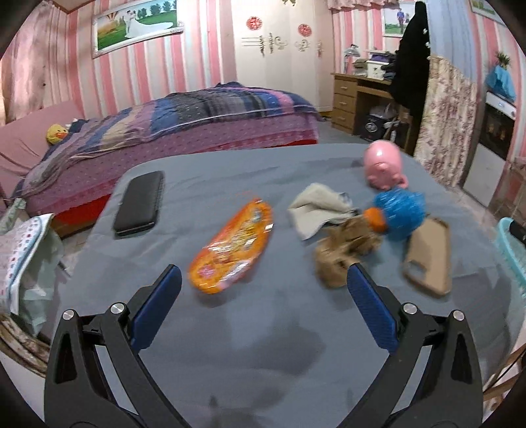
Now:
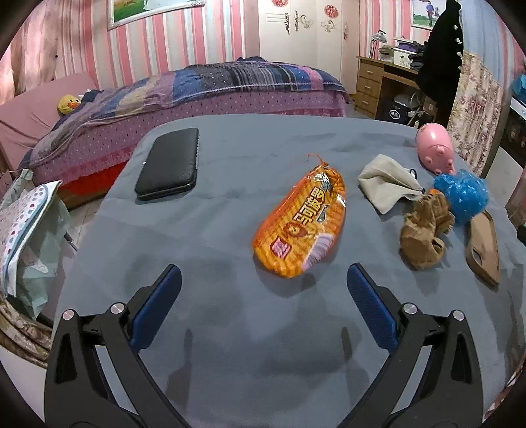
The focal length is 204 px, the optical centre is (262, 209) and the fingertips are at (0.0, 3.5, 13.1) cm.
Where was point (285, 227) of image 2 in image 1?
[215, 256]
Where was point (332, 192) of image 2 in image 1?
[261, 223]
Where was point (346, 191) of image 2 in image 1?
[273, 222]
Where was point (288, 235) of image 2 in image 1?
[215, 262]
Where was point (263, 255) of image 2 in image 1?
[193, 278]
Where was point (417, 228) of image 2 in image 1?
[327, 252]
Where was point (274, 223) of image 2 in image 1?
[206, 253]
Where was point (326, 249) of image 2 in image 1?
[243, 272]
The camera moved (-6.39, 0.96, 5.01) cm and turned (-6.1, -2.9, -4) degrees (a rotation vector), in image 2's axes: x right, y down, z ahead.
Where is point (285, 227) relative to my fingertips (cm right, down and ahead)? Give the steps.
In image 1: (215, 256)
Lens distortion: small
Corrected for the turn = (215, 256) rotated by (6.1, 2.9, 4) degrees = (224, 230)
Disparity in x = 224 − 285 = -61 px
Pixels from centre = 224 − 262 = -38 px
Depth = (focal length × move right − pixels from centre × move ahead) ÷ disparity = (204 × (-6.39) − (-38) × 5.01) ÷ (-61) = (-1303.56 − (-190.38)) ÷ (-61) = -1113.18 ÷ (-61) = 18.2 cm
Right of the camera = (x − centre x) × depth ÷ focal length = (285 − 262) × 18.2 ÷ 204 = 2.1 cm
Down from the camera = (y − centre y) × depth ÷ focal length = (227 − 209) × 18.2 ÷ 204 = 1.6 cm
Offset = (right, down, depth) − fingertips = (2.1, 1.6, 18.2) − (0.0, 3.5, 13.1) = (2.1, -1.9, 5.1) cm
Is that point where the fingertips would close? no
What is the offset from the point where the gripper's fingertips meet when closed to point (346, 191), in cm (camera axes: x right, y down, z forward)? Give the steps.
In image 1: (273, 222)
Lens distortion: small
Corrected for the turn = (273, 222) rotated by (6.1, 2.9, 4) degrees = (283, 201)
Disparity in x = 283 − 346 = -63 px
Pixels from centre = 283 − 262 = 21 px
Depth = (focal length × move right − pixels from centre × move ahead) ÷ disparity = (204 × (-6.39) − 21 × 5.01) ÷ (-63) = (-1303.56 − 105.21) ÷ (-63) = -1408.77 ÷ (-63) = 22.4 cm
Right of the camera ≈ 9.7 cm
Down from the camera ≈ -2.1 cm
Offset = (right, down, depth) − fingertips = (9.7, -2.1, 22.4) − (0.0, 3.5, 13.1) = (9.7, -5.6, 9.3) cm
Is that point where the fingertips would close? no
